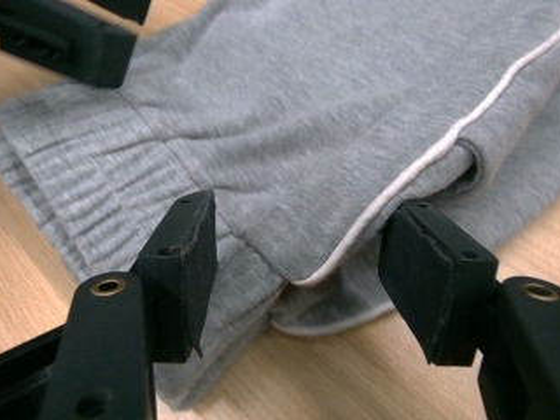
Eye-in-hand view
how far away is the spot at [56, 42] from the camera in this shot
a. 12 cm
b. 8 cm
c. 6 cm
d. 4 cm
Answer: a.
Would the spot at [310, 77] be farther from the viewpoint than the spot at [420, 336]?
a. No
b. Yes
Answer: b.
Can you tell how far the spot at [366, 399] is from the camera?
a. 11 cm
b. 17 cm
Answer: a.
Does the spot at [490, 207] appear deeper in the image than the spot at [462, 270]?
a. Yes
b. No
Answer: a.
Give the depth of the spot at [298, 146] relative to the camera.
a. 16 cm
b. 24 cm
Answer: a.
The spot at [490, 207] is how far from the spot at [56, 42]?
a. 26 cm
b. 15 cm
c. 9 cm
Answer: b.
